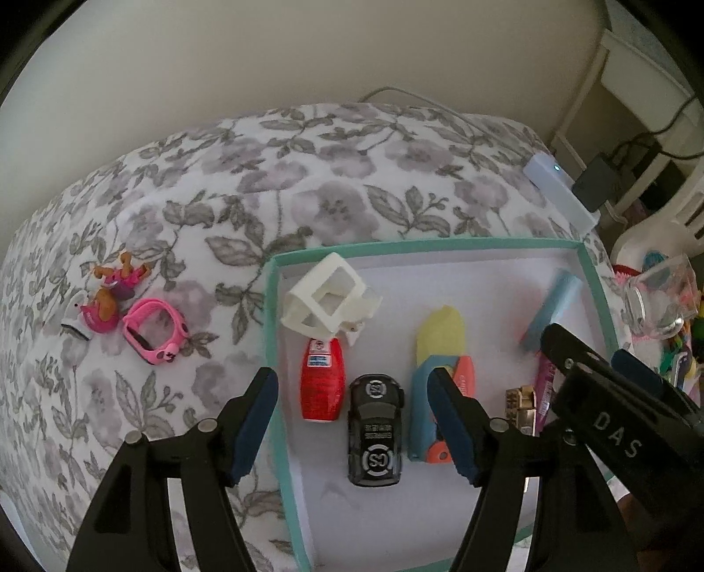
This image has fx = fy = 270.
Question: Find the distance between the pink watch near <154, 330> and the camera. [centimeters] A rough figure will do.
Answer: 19cm

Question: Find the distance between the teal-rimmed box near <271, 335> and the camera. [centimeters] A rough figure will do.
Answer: 16cm

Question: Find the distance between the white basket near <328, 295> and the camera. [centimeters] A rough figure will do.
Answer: 17cm

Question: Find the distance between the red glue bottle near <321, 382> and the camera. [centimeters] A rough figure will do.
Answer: 16cm

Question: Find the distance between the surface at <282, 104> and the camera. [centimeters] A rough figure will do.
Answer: 31cm

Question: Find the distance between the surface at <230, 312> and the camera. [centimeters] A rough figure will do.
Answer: 19cm

